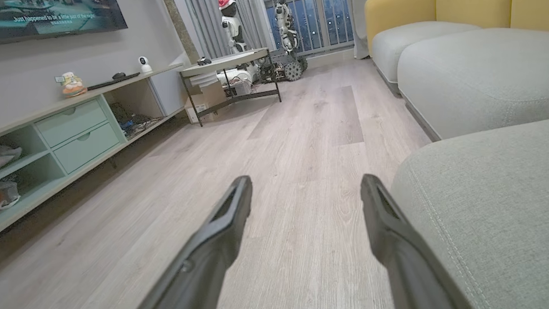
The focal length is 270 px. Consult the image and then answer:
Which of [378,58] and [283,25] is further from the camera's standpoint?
[283,25]

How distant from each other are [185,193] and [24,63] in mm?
1296

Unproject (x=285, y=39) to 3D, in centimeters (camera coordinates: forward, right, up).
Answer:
(309.8, 12.7, 130.3)

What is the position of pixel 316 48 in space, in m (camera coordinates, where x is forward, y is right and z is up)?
(3.678, 0.576, 1.448)

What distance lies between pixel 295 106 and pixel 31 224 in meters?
1.712

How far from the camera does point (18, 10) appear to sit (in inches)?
64.72

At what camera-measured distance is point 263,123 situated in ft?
6.589

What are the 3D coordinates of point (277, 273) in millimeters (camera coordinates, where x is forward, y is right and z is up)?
(780, 10, -327)

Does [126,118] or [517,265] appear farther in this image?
[126,118]

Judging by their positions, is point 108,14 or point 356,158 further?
point 108,14

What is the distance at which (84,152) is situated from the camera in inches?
63.31

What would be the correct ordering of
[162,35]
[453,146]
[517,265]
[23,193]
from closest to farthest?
[517,265] < [453,146] < [23,193] < [162,35]

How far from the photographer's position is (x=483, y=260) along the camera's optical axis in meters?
0.259

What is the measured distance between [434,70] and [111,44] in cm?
235.0

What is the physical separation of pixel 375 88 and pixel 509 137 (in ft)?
5.663

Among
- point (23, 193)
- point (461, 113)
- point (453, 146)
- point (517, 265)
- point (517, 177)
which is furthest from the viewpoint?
point (23, 193)

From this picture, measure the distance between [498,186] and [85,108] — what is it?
6.163ft

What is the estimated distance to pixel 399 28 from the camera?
216.3 cm

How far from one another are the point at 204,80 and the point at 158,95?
15.10 inches

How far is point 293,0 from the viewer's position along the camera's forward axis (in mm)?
3496

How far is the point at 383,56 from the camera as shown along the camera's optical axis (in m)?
1.877

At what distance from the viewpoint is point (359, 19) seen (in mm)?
3126

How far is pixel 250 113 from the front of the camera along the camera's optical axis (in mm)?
2326
